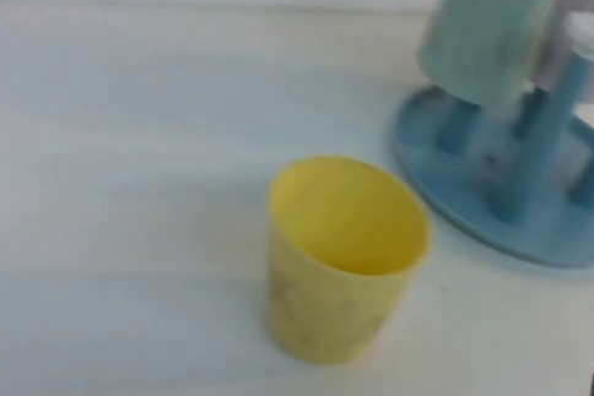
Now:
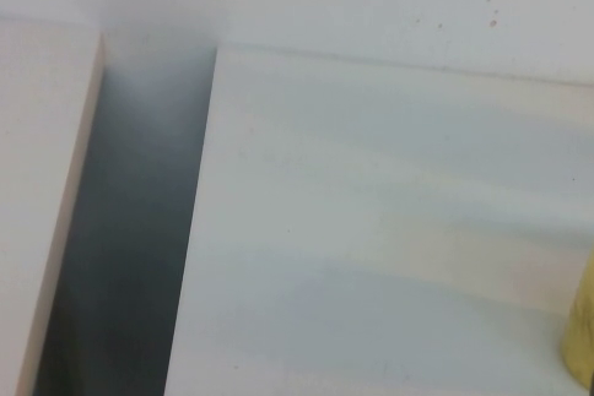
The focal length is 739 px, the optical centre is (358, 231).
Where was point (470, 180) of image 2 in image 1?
[151, 144]
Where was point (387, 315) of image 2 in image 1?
[61, 327]
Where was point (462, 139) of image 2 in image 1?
[136, 95]
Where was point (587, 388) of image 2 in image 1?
[299, 357]
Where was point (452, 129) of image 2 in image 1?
[124, 84]
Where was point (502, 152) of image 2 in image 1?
[185, 105]
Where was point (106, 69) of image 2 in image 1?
out of view
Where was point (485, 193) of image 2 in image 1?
[169, 155]
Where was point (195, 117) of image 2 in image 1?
out of view
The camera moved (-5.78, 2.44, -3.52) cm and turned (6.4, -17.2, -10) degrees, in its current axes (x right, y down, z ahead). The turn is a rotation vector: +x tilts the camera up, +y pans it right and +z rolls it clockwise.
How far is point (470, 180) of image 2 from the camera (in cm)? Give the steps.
In image 1: (151, 144)
Lens distortion: small
With the camera's turn undone = (151, 144) rotated by (-6.4, 17.2, 10) degrees = (388, 215)
Parallax in x = 388 - 470 = -82 px
Pixels from centre = 388 - 358 = 30 px
Depth = (focal length × move right - pixels from centre × move ahead) / parallax = (739 × (-5.78) - 30 × (-3.52)) / (-82) = (-4271.42 - (-105.6)) / (-82) = -4165.82 / (-82) = 50.8 cm
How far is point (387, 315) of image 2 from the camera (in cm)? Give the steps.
In image 1: (61, 327)
Lens distortion: small
With the camera's turn undone = (61, 327) rotated by (-6.4, 17.2, 10) degrees = (276, 371)
Parallax in x = 276 - 387 = -111 px
Pixels from centre = 276 - 358 = -82 px
Depth = (focal length × move right - pixels from centre × move ahead) / parallax = (739 × (-5.78) - (-82) × (-3.52)) / (-111) = (-4271.42 - 288.64) / (-111) = -4560.06 / (-111) = 41.1 cm
